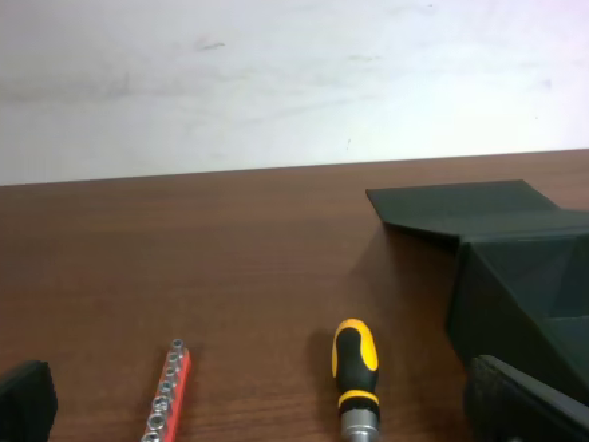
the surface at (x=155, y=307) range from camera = 36.7 cm
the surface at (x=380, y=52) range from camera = 56.5 cm
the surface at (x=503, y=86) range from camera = 60.9 cm
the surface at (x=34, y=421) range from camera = 8.3 cm
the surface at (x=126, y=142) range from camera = 57.6 cm
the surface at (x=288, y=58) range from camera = 55.3 cm
